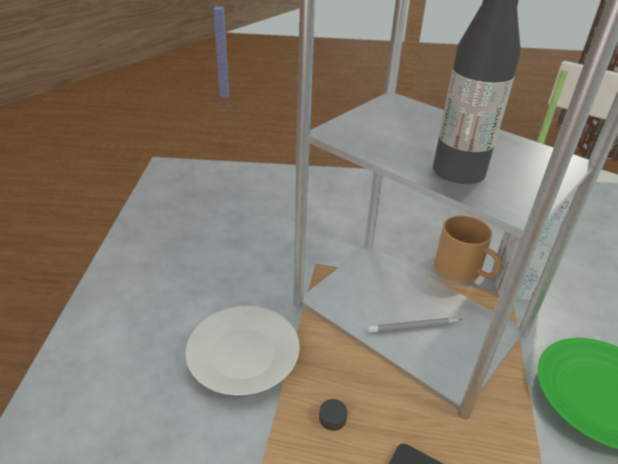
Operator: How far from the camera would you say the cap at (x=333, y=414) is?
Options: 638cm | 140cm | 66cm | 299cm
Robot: 66cm
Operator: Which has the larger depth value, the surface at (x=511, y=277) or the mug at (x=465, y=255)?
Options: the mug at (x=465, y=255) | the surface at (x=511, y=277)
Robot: the mug at (x=465, y=255)
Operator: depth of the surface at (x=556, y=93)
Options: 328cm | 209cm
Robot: 209cm
